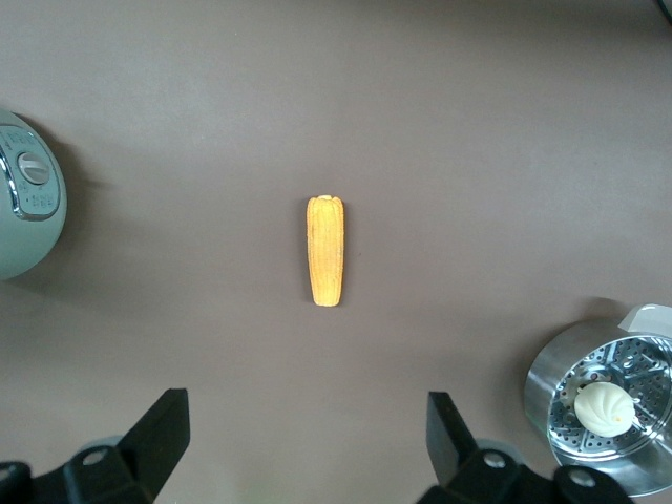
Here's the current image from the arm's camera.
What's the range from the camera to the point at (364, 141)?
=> Close to 22.5 in.
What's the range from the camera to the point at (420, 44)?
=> Close to 21.7 in.
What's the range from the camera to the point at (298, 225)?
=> Close to 23.3 in.
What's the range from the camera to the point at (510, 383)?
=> Close to 24.7 in.
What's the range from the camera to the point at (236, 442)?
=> Close to 25.5 in.
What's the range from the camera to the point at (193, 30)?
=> Close to 21.7 in.
